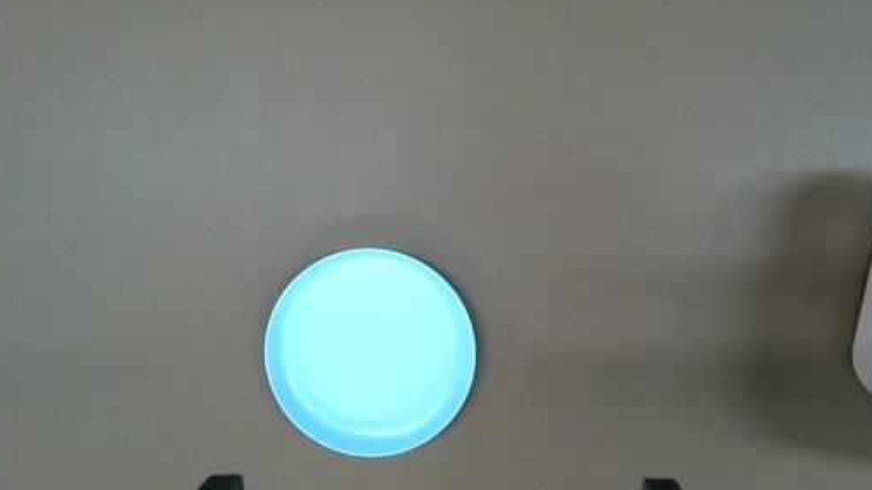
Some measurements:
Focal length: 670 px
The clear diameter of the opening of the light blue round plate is 174 mm.
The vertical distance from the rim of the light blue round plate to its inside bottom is 13 mm.
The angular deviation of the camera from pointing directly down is 5 deg.
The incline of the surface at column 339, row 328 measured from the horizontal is 1 deg.
